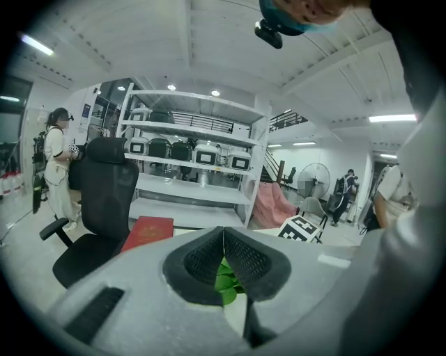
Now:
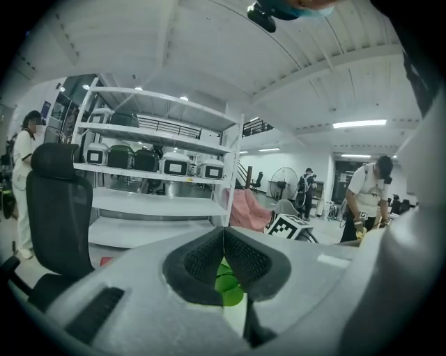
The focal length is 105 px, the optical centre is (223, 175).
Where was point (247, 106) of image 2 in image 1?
[277, 98]
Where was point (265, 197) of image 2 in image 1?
[296, 194]
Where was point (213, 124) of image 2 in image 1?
[242, 117]
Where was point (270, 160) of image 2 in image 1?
[303, 156]
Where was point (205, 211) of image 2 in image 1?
[232, 199]
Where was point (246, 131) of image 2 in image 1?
[279, 123]
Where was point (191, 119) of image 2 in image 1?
[220, 114]
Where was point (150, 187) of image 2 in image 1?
[185, 175]
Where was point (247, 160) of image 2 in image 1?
[281, 154]
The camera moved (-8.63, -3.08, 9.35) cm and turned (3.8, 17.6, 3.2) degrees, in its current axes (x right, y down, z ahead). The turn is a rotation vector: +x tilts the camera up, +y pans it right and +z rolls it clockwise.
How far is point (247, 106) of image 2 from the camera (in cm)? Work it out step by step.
In image 1: (277, 98)
Lens distortion: too large to triangulate
Estimated depth ≈ 205.5 cm
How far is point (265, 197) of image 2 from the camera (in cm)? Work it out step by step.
In image 1: (296, 194)
Lens distortion: too large to triangulate
Estimated depth ≈ 478.1 cm
